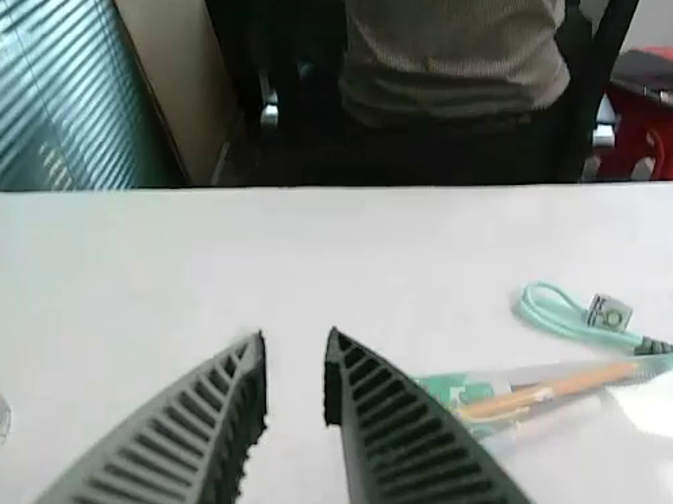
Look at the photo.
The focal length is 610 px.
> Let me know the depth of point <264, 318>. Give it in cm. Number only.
51.1
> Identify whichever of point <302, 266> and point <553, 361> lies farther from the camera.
point <302, 266>
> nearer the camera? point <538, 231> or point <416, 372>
point <416, 372>
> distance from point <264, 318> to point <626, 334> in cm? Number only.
27.5
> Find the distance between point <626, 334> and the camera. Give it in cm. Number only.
45.9
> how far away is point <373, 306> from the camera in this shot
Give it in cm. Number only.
50.6
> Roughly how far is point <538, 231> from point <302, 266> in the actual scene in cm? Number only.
21.1
